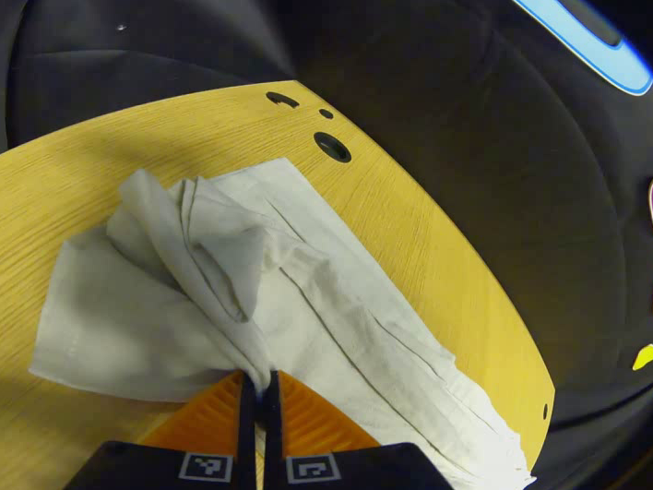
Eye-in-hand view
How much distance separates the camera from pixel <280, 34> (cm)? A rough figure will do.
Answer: Close to 35cm.
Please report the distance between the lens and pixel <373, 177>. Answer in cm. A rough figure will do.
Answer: About 37cm.
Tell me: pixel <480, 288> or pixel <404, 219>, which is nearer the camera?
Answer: The closer one is pixel <404, 219>.
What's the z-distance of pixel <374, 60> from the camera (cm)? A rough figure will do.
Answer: I'd say 34cm.
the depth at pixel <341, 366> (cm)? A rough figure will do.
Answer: Around 18cm.
